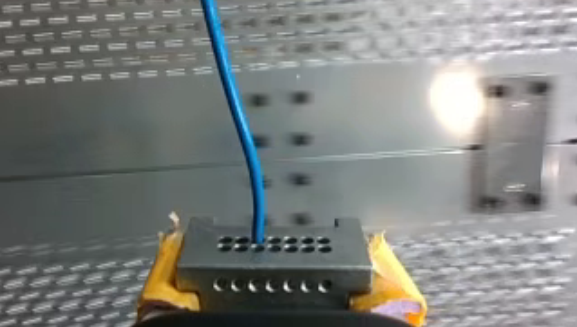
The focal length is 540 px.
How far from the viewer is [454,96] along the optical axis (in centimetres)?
40.1

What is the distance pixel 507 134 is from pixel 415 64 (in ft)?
0.28

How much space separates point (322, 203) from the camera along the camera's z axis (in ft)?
1.34

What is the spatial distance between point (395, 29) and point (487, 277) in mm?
200

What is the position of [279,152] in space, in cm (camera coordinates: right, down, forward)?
(-0.7, -0.8, 40.1)

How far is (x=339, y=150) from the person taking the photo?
40.3 cm

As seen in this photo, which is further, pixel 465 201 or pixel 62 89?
pixel 465 201

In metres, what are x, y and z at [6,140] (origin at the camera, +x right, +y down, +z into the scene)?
(-0.205, -0.017, 0.391)

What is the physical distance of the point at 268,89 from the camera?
0.39 meters

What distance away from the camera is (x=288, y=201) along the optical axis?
1.334ft

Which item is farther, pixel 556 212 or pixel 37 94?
pixel 556 212

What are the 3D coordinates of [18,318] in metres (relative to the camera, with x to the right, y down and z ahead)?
(-0.207, 0.119, 0.409)

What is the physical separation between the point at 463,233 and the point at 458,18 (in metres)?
0.16

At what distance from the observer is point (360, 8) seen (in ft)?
1.27

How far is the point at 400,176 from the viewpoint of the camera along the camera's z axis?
1.338 ft

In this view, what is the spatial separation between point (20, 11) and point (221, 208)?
198 mm

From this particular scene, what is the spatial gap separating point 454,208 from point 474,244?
33mm

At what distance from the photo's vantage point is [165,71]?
38.9cm

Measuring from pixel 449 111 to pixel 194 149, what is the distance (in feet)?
0.62

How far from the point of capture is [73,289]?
40.9cm
